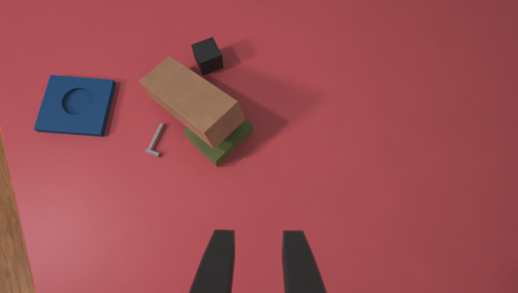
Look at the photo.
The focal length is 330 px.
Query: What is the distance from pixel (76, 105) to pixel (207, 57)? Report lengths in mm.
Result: about 165 mm
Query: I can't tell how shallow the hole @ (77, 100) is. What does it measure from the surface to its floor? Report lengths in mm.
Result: about 5 mm
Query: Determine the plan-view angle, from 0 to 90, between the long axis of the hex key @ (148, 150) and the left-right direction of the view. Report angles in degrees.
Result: about 71°
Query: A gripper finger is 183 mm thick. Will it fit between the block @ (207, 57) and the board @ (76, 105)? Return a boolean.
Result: false
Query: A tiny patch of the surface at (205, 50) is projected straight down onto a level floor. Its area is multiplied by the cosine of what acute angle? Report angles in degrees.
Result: about 0°
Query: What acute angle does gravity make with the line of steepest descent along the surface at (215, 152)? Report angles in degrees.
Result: about 90°
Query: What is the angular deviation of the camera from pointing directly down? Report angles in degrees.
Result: about 19°
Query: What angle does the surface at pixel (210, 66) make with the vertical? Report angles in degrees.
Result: about 0°
